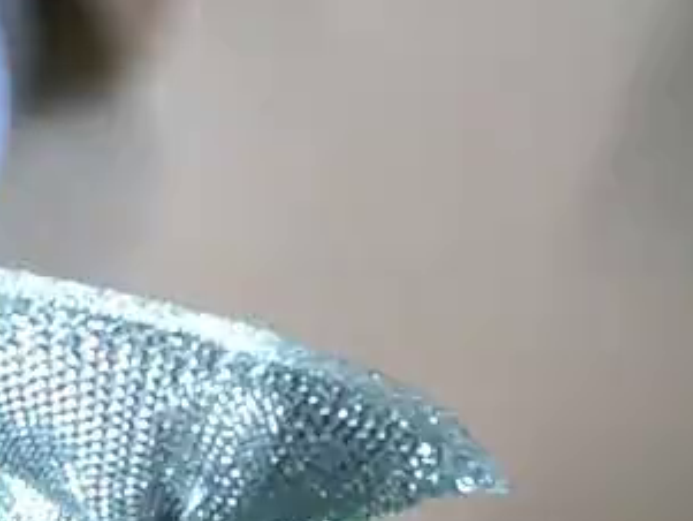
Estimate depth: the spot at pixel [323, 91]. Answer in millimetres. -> 300 mm
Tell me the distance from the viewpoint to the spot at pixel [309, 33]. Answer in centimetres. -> 29.2 cm
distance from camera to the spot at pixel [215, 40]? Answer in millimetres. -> 301 mm
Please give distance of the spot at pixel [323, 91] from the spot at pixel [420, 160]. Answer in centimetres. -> 3.9 cm
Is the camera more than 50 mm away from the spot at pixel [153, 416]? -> yes
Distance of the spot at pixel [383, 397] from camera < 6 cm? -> no
